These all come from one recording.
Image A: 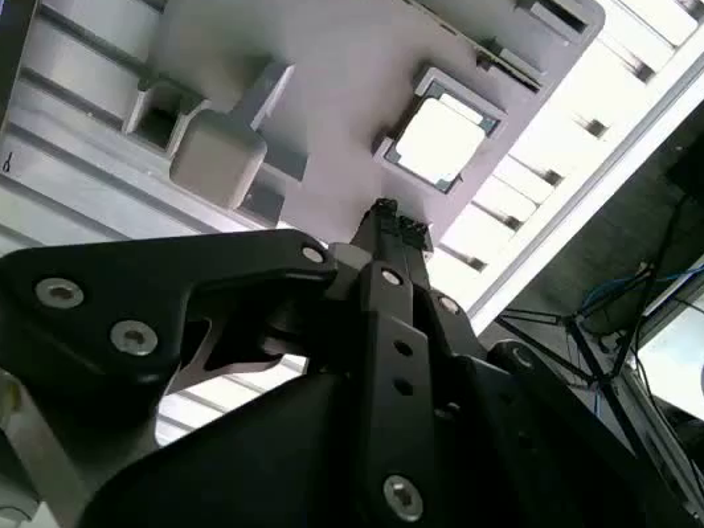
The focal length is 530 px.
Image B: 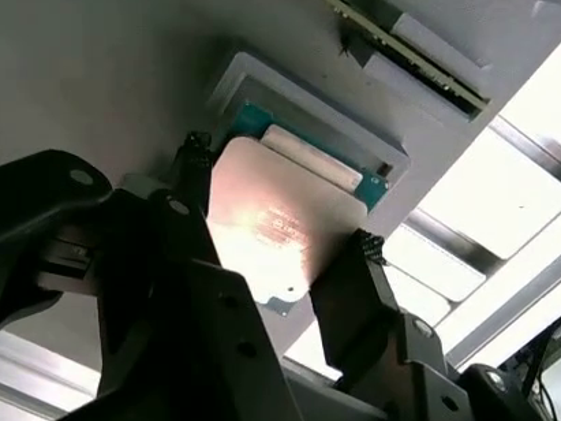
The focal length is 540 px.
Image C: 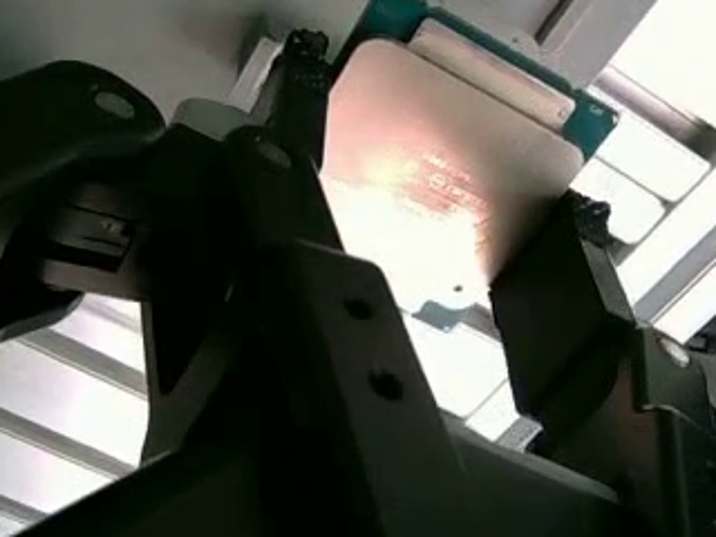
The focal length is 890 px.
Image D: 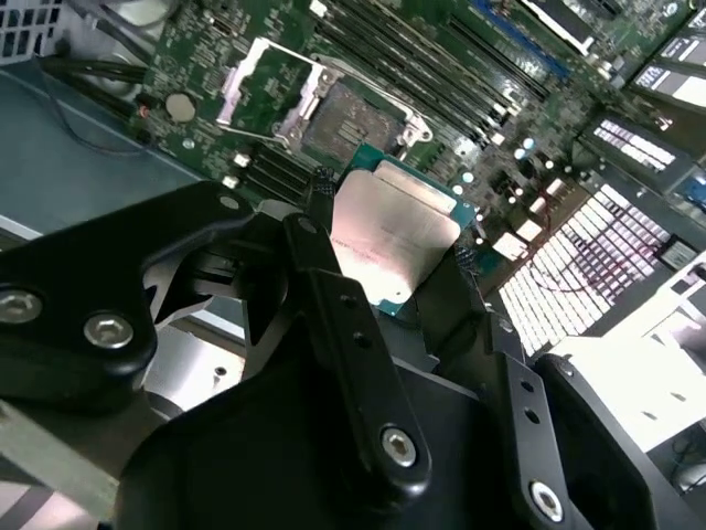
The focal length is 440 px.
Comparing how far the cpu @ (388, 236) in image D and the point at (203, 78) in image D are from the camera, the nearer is the cpu @ (388, 236) in image D.
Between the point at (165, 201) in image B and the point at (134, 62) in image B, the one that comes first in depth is the point at (165, 201) in image B.
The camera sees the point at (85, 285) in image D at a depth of 6.8 cm.
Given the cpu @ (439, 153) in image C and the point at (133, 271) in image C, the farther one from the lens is the cpu @ (439, 153) in image C.
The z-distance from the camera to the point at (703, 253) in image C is 25.1 cm.
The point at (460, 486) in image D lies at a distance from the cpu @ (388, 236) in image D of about 8.7 cm.
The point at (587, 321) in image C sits 12.8 cm from the camera.
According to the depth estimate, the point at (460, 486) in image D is 6.8 cm from the camera.
